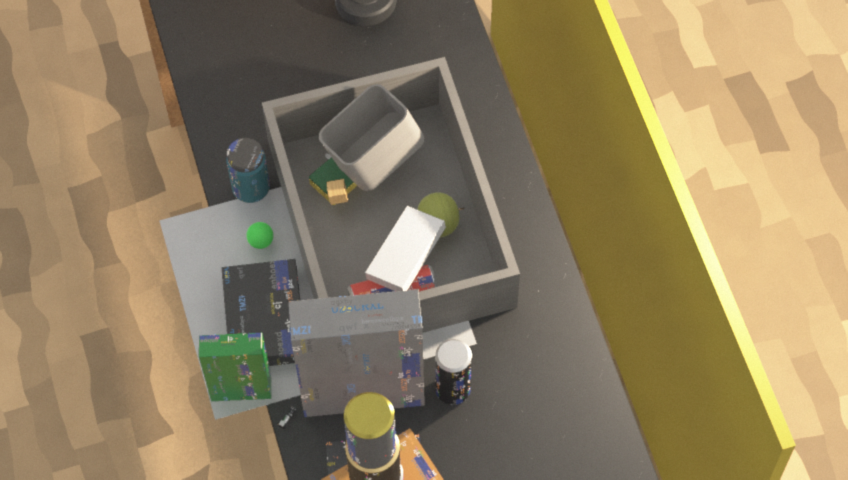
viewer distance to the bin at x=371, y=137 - 3.06 m.
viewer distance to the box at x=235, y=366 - 2.79 m.
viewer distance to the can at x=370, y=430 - 2.50 m.
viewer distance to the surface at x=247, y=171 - 2.97 m.
